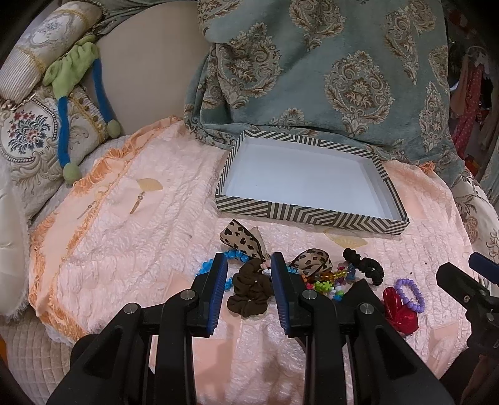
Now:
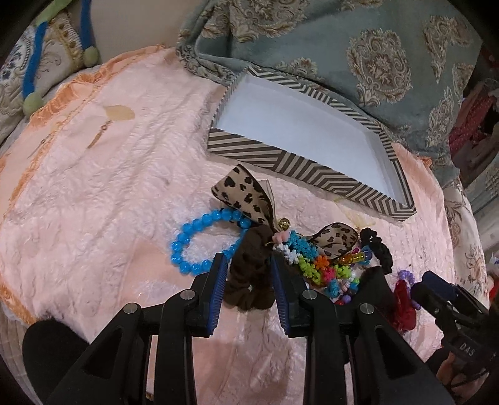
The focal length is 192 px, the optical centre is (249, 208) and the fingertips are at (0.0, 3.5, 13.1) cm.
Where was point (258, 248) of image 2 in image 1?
[251, 273]
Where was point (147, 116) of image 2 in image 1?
[172, 187]
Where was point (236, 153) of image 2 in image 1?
[238, 209]
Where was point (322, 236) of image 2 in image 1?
[300, 260]
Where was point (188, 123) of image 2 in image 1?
[201, 192]
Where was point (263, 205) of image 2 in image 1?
[254, 244]
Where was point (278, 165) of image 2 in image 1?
[270, 213]
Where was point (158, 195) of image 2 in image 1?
[185, 245]
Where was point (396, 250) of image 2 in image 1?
[393, 262]
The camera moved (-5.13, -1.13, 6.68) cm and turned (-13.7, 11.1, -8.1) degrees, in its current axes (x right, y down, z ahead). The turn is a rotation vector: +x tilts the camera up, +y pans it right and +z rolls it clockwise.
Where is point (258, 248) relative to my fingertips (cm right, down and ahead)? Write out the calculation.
Match in image 1: (251, 273)
Lens distortion: small
With the camera's turn undone = (251, 273) rotated by (13.7, -11.1, 8.1) degrees = (208, 223)
Disparity in x = 208 − 258 = -50 px
Pixels from centre = 208 − 249 = -41 px
Depth = (focal length × move right − pixels from centre × move ahead) / disparity = (192 × (-5.13) − (-41) × 6.68) / (-50) = (-984.96 − (-273.88)) / (-50) = -711.08 / (-50) = 14.2 cm
Right of the camera = (x − centre x) × depth / focal length = (258 − 249) × 14.2 / 192 = 0.7 cm
Down from the camera = (y − centre y) × depth / focal length = (248 − 208) × 14.2 / 192 = 3.0 cm
From the fingertips = (right, down, depth) − fingertips = (0.7, 3.0, 14.2) − (0.0, 3.5, 13.1) = (0.7, -0.5, 1.1) cm
Between the fingers? maybe
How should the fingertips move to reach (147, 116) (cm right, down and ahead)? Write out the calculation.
Match in image 1: (172, 187)
Lens distortion: too large to triangulate
Depth ≈ 21.9 cm
Right of the camera ≈ -14.4 cm
Down from the camera ≈ -13.0 cm
From the fingertips = (right, down, depth) − fingertips = (-14.4, -13.0, 21.9) − (0.0, 3.5, 13.1) = (-14.4, -16.5, 8.8) cm
Between the fingers? no
